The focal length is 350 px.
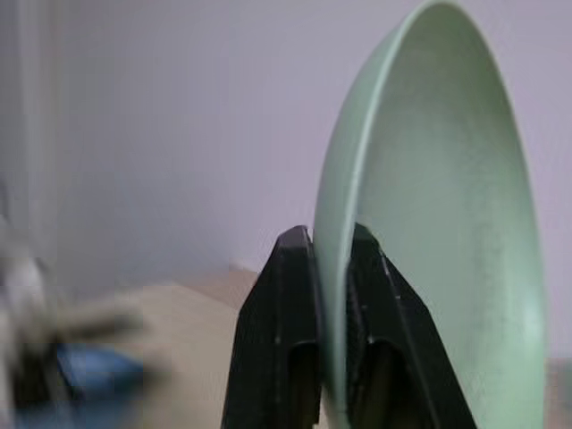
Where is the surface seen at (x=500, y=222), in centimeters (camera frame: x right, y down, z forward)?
(11.5, 0.4, 18.5)

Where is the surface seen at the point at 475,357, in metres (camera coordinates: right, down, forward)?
(0.092, 0.068, 0.167)

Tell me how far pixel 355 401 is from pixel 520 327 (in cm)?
16.1

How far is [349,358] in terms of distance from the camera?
6.4 centimetres

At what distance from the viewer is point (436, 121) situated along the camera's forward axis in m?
0.14

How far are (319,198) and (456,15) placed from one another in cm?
7.7

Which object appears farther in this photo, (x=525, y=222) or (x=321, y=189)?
(x=525, y=222)

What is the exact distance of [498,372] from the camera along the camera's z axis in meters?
0.17

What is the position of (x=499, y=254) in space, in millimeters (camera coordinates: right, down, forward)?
(115, 21, 186)

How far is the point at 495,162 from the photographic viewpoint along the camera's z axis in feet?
0.58

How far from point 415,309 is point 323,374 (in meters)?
0.02

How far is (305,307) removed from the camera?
62mm

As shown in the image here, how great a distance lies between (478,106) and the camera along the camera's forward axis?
0.16 m

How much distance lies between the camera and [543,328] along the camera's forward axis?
7.03 inches

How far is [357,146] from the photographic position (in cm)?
6.8

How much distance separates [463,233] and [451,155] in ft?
0.13

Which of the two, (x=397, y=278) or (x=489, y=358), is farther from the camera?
(x=489, y=358)

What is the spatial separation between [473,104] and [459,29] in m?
0.05

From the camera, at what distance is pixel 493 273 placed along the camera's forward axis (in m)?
0.18

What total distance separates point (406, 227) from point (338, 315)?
82 millimetres

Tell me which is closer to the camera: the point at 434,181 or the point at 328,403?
the point at 328,403
